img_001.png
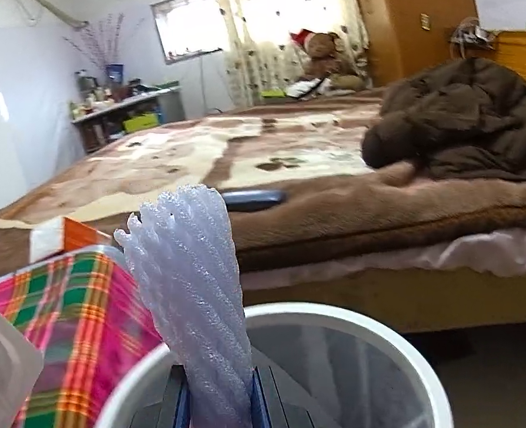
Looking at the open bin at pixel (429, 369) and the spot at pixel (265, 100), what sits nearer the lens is the open bin at pixel (429, 369).
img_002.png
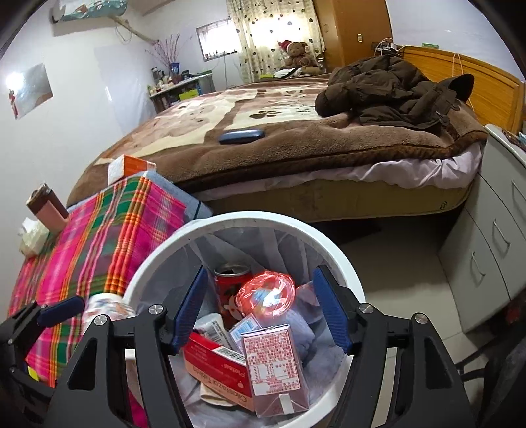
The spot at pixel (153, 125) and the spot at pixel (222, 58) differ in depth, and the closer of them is the spot at pixel (153, 125).
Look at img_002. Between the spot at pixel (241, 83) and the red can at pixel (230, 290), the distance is 260.3 centimeters.
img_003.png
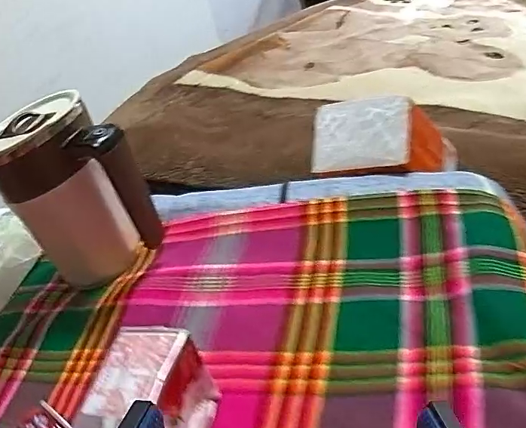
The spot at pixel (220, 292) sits 29.1 centimeters from the camera.
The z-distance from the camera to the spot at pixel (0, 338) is 31.6 centimeters.
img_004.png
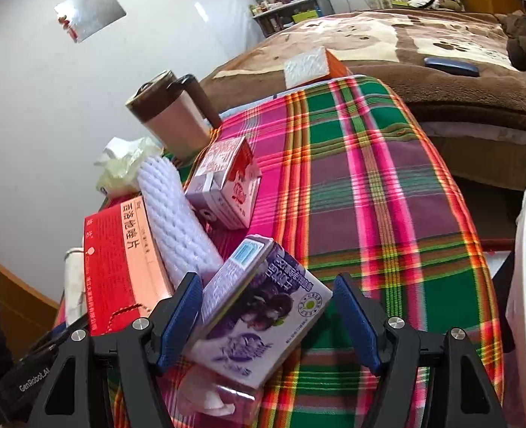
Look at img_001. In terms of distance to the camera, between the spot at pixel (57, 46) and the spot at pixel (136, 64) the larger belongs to the spot at pixel (136, 64).
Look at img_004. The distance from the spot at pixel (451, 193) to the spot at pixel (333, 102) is 19.3 centimeters.
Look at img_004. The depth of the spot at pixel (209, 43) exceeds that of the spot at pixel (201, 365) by 133.7 centimeters.
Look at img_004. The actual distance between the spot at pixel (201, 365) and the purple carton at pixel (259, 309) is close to 4.2 centimeters.
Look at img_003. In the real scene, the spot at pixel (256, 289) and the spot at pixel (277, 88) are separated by 53.2 centimeters, point to point.
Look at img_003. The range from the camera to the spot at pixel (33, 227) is 30.5 centimeters.
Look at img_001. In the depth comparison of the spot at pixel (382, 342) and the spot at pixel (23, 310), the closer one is the spot at pixel (382, 342).
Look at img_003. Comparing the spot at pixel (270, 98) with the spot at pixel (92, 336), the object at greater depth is the spot at pixel (270, 98).
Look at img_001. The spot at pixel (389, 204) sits 56.5 centimeters from the camera.
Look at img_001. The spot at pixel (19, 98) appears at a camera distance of 181.5 centimeters.
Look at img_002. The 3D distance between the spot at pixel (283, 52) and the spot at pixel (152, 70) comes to 167.4 centimeters.
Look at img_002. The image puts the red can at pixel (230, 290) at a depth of 23.1 centimeters.
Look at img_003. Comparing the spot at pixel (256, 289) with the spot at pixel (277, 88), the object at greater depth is the spot at pixel (277, 88).
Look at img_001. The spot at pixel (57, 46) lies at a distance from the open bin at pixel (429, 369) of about 293.8 centimeters.
